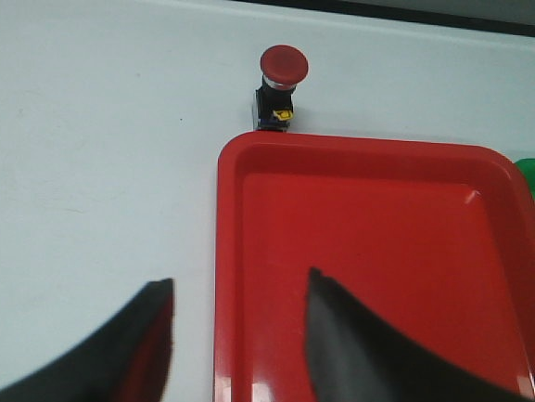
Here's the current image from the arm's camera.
Q1. Given the red button, is the red tray located at (422, 226) left or right of it in the image?
(A) right (B) left
A1. A

Q2. in the picture, is the red button down or up relative to the red tray located at (422, 226)?
(A) up (B) down
A2. A

Q3. Is the red button too wide to fit in the gripper, which opens to 20 mm?
(A) No (B) Yes
A3. B

